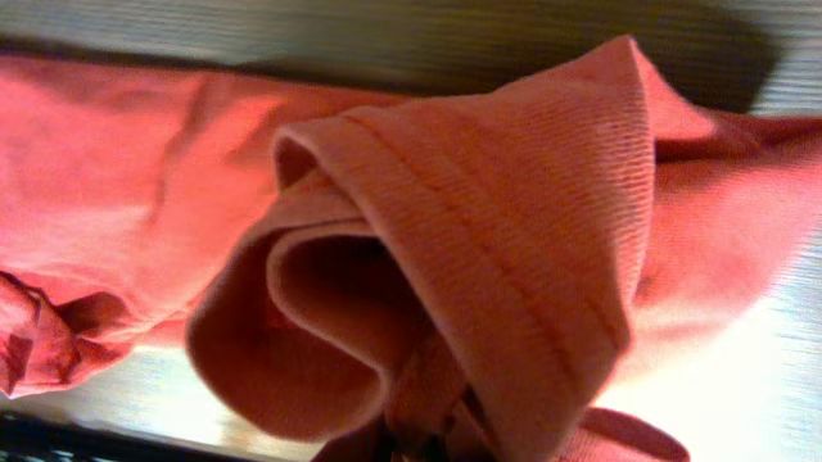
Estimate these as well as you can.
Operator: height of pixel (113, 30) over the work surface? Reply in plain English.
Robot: Its height is 0.000 m.
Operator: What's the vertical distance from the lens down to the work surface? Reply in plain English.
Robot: It's 0.149 m up.
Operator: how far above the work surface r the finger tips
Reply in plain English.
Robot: The drop is 0.094 m.
